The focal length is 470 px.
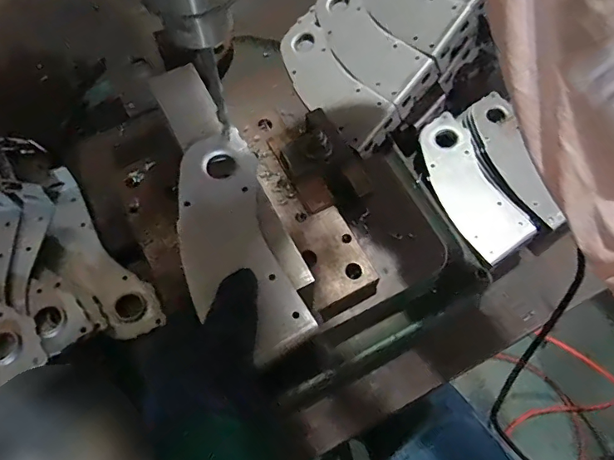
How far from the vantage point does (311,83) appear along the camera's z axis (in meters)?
0.525

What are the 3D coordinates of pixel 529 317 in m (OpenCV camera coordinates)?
(0.236, 0.093, 0.488)

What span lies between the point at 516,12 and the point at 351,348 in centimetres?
32.9

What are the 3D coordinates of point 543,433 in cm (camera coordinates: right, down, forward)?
(57.1, 48.9, 111.2)

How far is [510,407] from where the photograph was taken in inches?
44.86

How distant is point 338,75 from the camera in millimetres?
517

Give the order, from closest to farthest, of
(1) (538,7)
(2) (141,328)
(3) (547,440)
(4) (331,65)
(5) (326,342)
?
(1) (538,7) → (2) (141,328) → (5) (326,342) → (4) (331,65) → (3) (547,440)

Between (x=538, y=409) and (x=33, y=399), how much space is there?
1.120 metres

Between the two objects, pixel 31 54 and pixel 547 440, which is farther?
pixel 547 440

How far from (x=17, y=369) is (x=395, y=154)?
406 millimetres

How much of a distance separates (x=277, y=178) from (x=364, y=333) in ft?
0.582

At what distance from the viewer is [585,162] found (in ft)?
0.806

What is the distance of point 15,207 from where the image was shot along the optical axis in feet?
1.356

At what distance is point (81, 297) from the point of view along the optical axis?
0.415 meters

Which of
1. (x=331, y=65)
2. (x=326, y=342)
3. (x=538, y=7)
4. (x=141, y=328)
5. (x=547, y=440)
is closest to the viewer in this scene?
(x=538, y=7)

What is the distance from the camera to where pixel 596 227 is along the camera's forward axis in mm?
252

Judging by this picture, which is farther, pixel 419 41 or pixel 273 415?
pixel 419 41

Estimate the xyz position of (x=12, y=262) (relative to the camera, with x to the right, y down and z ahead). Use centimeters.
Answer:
(-24.8, 2.8, 39.9)

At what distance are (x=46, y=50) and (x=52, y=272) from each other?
0.358 metres

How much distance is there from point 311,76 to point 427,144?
0.499 ft

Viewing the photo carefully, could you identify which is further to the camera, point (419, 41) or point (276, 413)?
point (419, 41)

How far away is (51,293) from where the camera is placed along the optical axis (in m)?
0.400

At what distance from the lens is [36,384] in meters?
0.433
